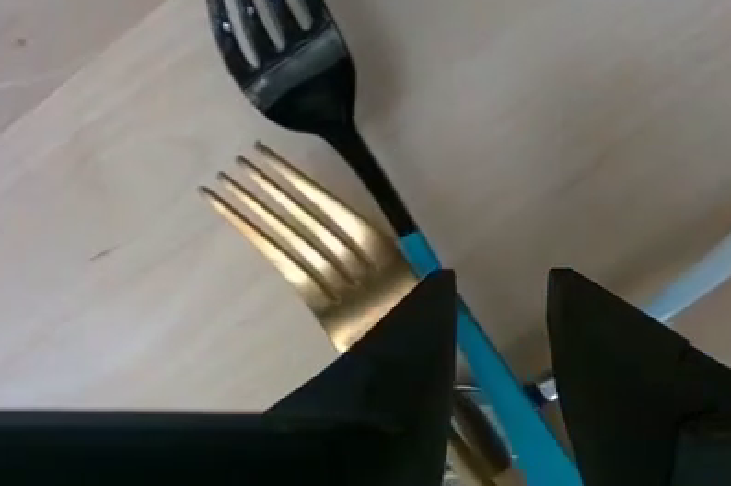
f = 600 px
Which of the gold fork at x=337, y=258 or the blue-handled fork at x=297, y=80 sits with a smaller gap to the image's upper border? the blue-handled fork
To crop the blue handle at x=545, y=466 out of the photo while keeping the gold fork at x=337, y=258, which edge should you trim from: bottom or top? bottom
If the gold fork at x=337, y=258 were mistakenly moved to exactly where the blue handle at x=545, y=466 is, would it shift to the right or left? right
